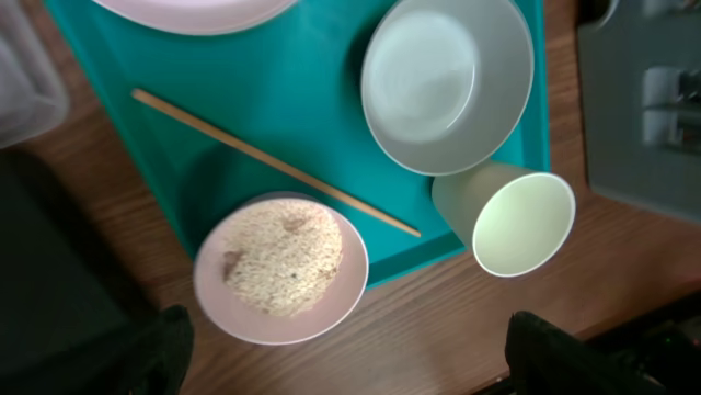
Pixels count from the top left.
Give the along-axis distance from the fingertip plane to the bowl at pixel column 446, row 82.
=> approx. 21.1cm
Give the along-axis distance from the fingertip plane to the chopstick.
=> approx. 16.2cm
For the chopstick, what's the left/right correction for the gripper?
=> 13.4cm to the left
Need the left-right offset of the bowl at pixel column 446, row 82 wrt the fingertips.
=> 7.2cm to the right
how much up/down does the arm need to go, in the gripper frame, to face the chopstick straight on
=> 3.2cm up
